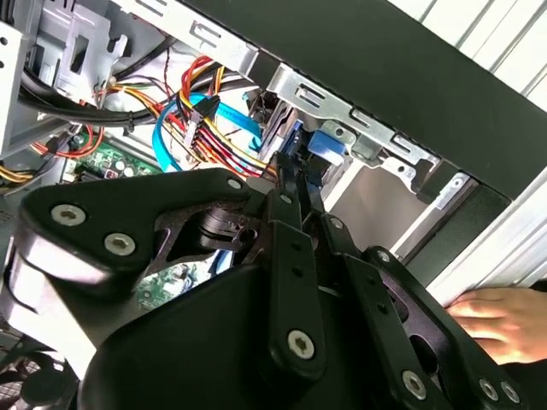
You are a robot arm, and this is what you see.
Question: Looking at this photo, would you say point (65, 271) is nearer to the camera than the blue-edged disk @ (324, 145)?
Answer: yep

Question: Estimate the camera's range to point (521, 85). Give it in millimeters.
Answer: Estimated at 291 millimeters.

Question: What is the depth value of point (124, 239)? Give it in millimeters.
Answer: Maybe 71 millimeters.

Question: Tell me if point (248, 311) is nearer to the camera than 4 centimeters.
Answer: nope

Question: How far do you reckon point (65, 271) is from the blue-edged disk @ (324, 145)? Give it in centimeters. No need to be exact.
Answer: The distance is about 12 centimeters.

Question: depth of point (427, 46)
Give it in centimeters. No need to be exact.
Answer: 12 centimeters, roughly.

